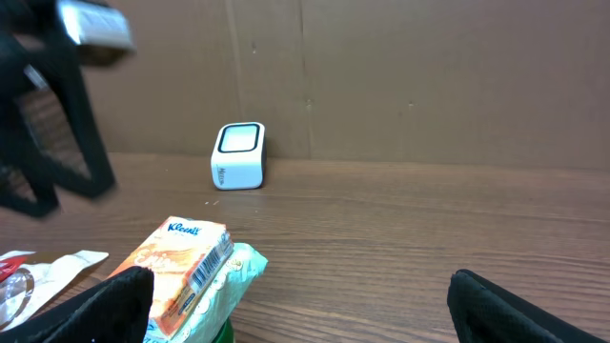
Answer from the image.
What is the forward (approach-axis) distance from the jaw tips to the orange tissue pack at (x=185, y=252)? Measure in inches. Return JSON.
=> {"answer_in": 3.4}
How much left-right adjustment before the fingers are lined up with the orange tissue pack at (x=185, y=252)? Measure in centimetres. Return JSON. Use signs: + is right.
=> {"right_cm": -7.6}
